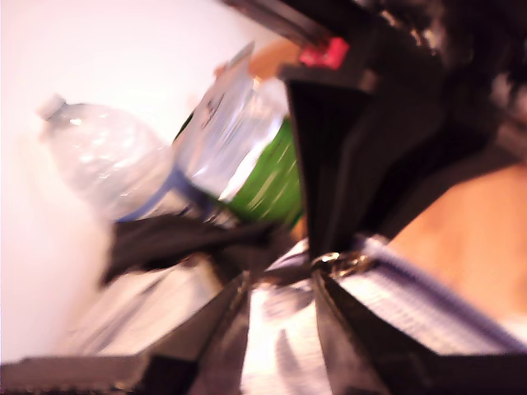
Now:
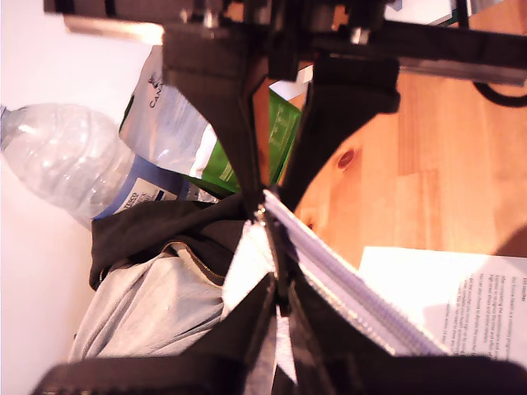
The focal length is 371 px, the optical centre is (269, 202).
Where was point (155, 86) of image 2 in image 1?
[210, 110]
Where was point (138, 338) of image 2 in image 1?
[143, 343]
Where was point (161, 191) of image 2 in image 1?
[187, 207]
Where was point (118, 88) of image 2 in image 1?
[162, 107]
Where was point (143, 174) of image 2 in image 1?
[175, 188]
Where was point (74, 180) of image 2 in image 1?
[109, 180]
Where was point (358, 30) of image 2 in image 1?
moved
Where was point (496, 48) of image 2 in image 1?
moved
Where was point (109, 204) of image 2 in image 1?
[135, 209]
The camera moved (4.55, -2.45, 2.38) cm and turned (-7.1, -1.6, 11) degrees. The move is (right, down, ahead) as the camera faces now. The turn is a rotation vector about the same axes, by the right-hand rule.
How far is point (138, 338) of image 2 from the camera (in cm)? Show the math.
In image 1: (143, 343)
Lens distortion: small
Without the rotation = (143, 343) rotated by (7.1, 1.6, -11) degrees = (183, 311)
Parallax in x = 183 − 138 = 45 px
Pixels from centre = 183 − 269 = -86 px
Depth = (focal length × move right − pixels from centre × move ahead) ÷ parallax = (371 × 4.55 − (-86) × 2.38) ÷ 45 = (1688.05 − (-204.68)) ÷ 45 = 1892.73 ÷ 45 = 42.1 cm
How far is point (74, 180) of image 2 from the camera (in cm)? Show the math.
In image 1: (109, 180)
Lens distortion: small
Without the rotation = (109, 180) rotated by (7.1, 1.6, -11) degrees = (114, 164)
Parallax in x = 114 − 74 = 40 px
Pixels from centre = 114 − 269 = -155 px
Depth = (focal length × move right − pixels from centre × move ahead) ÷ parallax = (371 × 4.55 − (-155) × 2.38) ÷ 40 = (1688.05 − (-368.9)) ÷ 40 = 2056.95 ÷ 40 = 51.4 cm
